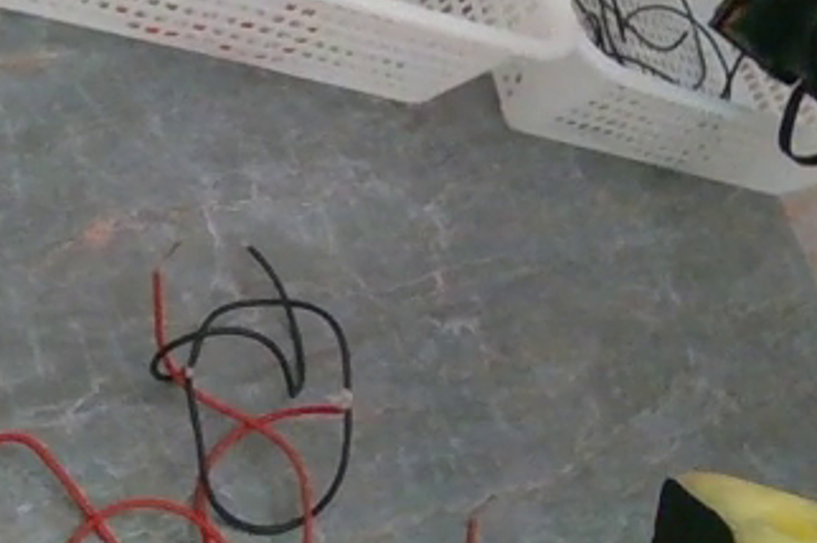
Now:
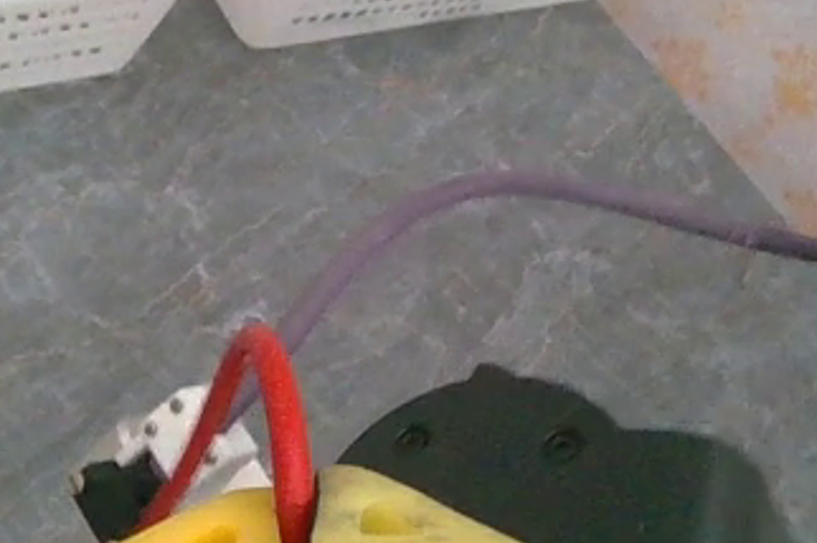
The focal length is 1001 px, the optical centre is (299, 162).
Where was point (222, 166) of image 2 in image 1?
[469, 206]
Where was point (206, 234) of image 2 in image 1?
[447, 252]
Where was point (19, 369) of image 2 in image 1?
[298, 290]
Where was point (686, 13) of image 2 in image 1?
out of view
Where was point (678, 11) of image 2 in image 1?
out of view
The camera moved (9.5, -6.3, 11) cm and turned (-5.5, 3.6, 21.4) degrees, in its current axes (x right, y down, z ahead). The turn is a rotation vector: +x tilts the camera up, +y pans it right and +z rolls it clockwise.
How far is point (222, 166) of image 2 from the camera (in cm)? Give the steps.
In image 1: (469, 206)
Lens distortion: small
Corrected for the turn = (469, 206) rotated by (5.5, -3.6, -21.4) degrees = (393, 59)
Parallax in x = 393 − 222 = 171 px
Pixels from centre = 393 − 299 = 94 px
Depth = (focal length × move right − pixels from centre × move ahead) ÷ parallax = (1001 × 9.5 − 94 × 11) ÷ 171 = (9509.5 − 1034) ÷ 171 = 8475.5 ÷ 171 = 49.6 cm
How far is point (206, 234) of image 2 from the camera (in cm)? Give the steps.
In image 1: (447, 252)
Lens distortion: small
Corrected for the turn = (447, 252) rotated by (5.5, -3.6, -21.4) degrees = (389, 109)
Parallax in x = 389 − 206 = 183 px
Pixels from centre = 389 − 299 = 90 px
Depth = (focal length × move right − pixels from centre × move ahead) ÷ parallax = (1001 × 9.5 − 90 × 11) ÷ 183 = (9509.5 − 990) ÷ 183 = 8519.5 ÷ 183 = 46.6 cm
